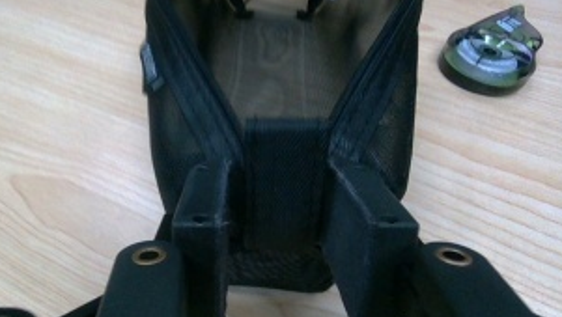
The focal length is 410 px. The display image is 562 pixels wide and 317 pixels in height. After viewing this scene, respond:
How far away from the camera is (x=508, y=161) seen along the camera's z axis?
0.697 feet

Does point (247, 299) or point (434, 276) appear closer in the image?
point (434, 276)

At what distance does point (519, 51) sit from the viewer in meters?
0.250

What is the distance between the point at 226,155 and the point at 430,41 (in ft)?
0.737

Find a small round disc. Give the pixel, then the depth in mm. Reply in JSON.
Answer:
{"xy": [491, 51], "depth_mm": 248}

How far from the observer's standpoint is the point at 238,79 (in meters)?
0.226

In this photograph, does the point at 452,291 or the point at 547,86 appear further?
the point at 547,86

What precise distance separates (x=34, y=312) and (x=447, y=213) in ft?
0.564

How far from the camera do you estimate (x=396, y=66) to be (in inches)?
4.95

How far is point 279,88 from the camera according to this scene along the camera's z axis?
0.731ft

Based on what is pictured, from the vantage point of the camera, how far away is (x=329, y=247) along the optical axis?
0.094 metres

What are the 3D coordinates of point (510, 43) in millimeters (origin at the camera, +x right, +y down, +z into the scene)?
(133, -67, 255)

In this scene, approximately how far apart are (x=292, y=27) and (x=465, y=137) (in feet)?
0.389

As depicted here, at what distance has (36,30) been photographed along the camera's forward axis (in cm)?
24.3

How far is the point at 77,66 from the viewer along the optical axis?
0.734 feet

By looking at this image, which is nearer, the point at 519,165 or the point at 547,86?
the point at 519,165

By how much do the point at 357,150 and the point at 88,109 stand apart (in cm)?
15.6

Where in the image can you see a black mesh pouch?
[281, 82]

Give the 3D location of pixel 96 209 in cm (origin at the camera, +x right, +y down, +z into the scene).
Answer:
(-7.9, 2.2, 16.5)
